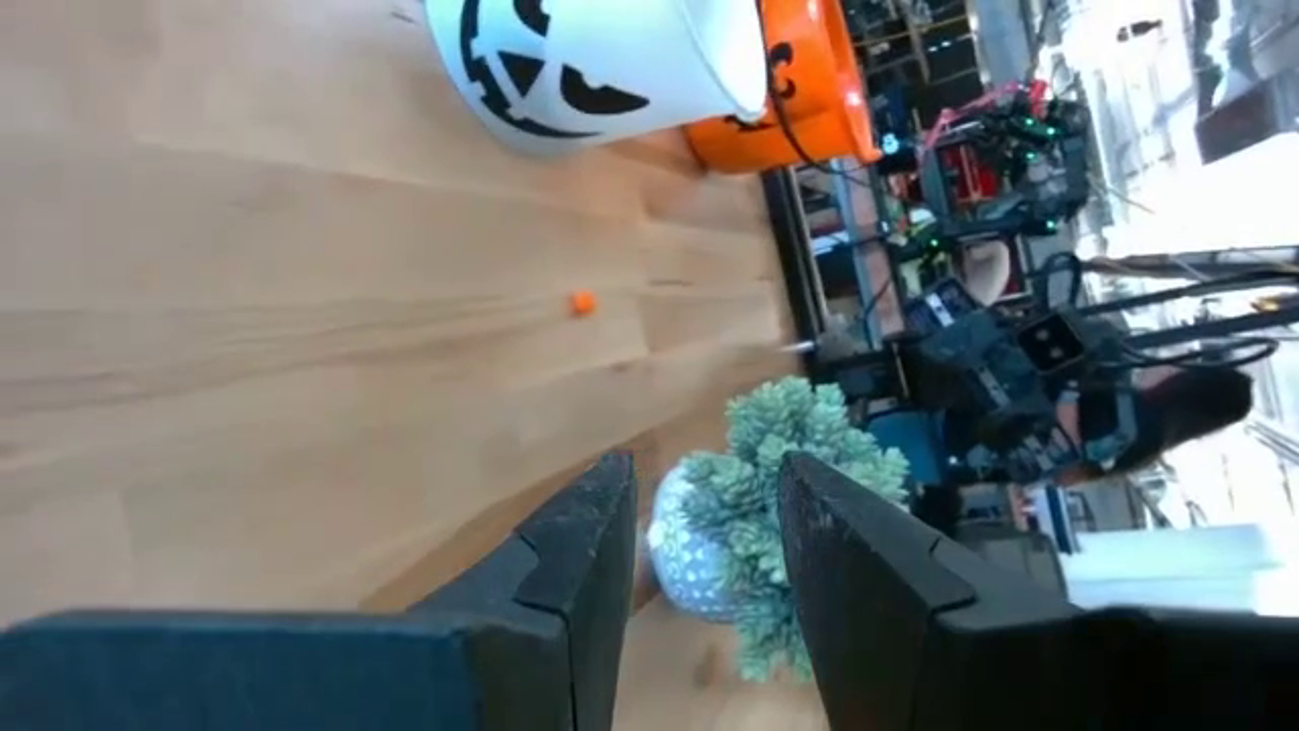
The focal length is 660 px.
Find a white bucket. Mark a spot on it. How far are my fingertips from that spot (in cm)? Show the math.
Where the fingertips would meet: pixel (714, 486), depth ≈ 11.0 cm
White bucket: pixel (579, 72), depth ≈ 28.1 cm
Ahead = object depth − fingertip depth = 28.1 − 11.0 = 17.1 cm
Right of the fingertips ≈ -4.2 cm
Down from the fingertips ≈ -14.7 cm
Straight-line distance = √(ahead² + right² + down²) = √(17.1² + (-4.2)² + (-14.7)²) = 22.9 cm
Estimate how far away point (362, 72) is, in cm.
25.6
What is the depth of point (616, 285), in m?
0.40
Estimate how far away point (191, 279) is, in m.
0.18
